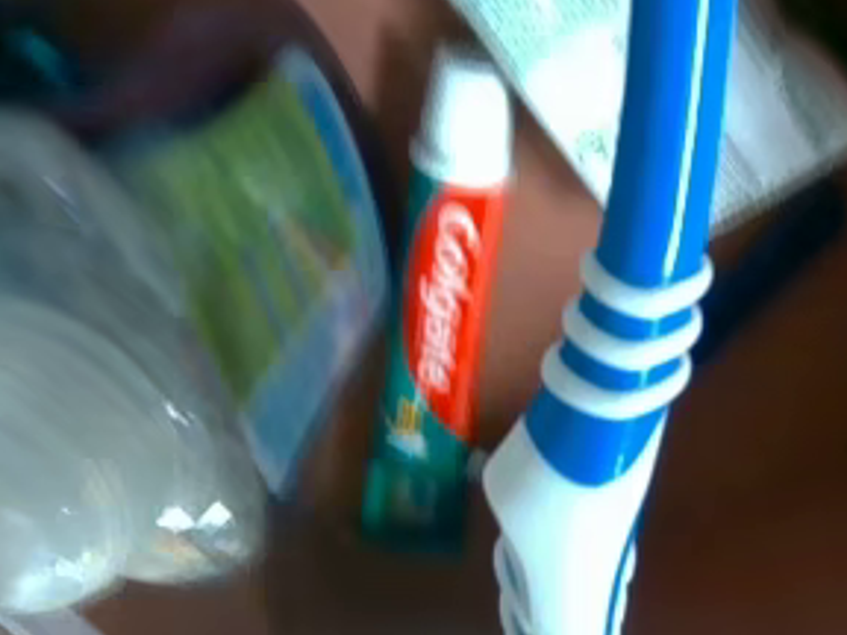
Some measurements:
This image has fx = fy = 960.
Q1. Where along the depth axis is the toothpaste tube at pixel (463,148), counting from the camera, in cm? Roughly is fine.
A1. 20 centimeters.

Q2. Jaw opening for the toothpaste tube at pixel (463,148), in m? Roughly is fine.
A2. It's about 0.02 meters across.

